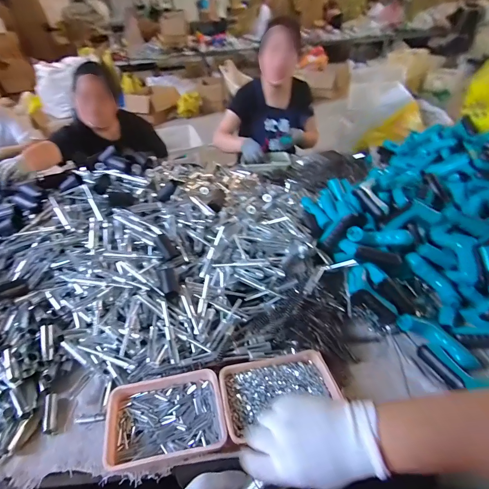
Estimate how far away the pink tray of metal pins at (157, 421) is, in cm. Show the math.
Opposite edges: (105, 421), (225, 421)
Real span ≈ 21.3 cm
Apparent span = 225 - 105 = 120 px
Focal length ≈ 290 px
Depth = focal length × real span / apparent span = 290 × 21.3 / 120 = 51.5 cm
